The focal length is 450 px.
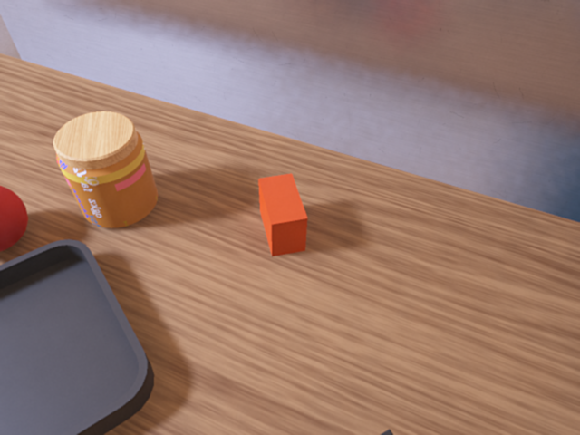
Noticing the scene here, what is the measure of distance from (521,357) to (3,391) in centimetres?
47.2

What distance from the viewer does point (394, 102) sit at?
66.6cm

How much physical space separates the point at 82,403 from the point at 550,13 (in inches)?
24.71

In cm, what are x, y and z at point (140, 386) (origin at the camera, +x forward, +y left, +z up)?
(37.0, 12.4, -14.0)

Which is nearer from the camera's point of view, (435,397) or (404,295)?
(435,397)

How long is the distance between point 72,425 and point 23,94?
541 mm

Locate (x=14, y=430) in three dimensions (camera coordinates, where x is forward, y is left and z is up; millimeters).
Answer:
(370, 228, -176)

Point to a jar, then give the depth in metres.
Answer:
(106, 169), 0.454 metres

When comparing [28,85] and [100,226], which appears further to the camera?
[28,85]

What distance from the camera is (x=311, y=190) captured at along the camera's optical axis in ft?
1.853

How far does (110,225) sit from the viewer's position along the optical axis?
1.665 ft

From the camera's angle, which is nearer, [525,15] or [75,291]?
[75,291]

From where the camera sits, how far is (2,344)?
0.419 m

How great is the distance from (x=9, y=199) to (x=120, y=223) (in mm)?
112

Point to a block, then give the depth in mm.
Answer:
[283,215], 462 mm

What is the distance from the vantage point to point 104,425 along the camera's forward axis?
36.2 centimetres

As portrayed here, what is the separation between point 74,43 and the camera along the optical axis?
2.829ft

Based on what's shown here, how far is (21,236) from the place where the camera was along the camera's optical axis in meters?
0.488

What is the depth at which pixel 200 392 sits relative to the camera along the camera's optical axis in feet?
1.296
